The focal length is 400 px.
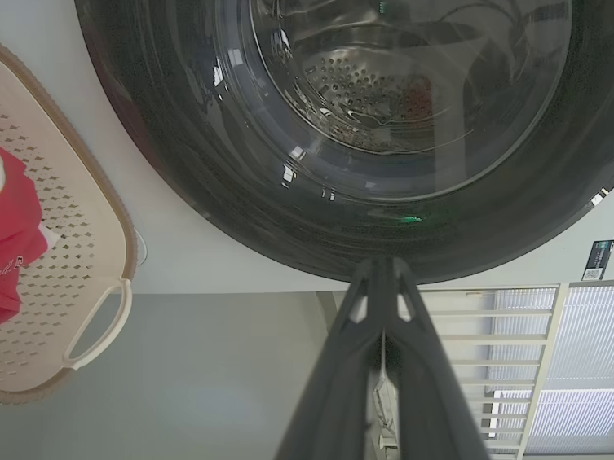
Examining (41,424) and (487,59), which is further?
(41,424)

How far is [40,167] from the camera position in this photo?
0.44 metres

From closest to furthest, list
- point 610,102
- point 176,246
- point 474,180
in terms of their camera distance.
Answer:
1. point 610,102
2. point 474,180
3. point 176,246

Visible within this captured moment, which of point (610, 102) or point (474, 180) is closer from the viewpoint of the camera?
point (610, 102)

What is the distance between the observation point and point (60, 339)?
445 mm

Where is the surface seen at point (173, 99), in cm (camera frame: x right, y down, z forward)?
(-11.2, -11.2, 35.7)

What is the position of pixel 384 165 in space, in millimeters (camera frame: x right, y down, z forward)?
(82, -68, 416)

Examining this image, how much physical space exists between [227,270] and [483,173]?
1.084 feet

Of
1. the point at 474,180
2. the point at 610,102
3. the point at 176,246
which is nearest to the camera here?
the point at 610,102

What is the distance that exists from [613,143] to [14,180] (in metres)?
0.46

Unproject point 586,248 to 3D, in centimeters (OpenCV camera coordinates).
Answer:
(31.5, 2.4, 40.6)

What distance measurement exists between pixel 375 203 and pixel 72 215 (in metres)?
0.33

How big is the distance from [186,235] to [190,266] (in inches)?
1.98

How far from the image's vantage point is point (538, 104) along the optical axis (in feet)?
1.05

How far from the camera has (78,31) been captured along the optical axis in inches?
14.64

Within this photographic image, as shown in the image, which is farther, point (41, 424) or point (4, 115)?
point (41, 424)

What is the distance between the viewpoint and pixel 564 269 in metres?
0.43

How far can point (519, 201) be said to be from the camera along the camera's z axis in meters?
0.35

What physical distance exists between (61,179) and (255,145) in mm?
207

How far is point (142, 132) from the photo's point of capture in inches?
14.88

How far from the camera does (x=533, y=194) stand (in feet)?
1.11

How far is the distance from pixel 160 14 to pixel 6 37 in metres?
0.17

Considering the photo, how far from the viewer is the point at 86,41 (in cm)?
34.1
